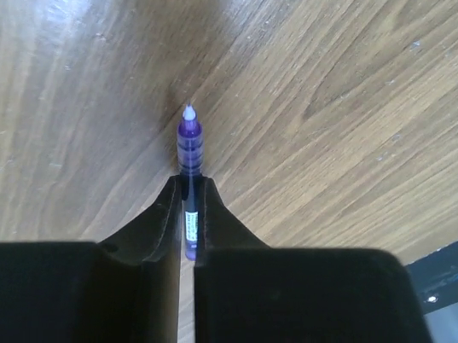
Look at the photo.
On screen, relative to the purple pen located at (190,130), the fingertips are lower.
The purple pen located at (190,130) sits 3 cm from the gripper's fingertips.
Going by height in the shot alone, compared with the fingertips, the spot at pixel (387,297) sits lower.
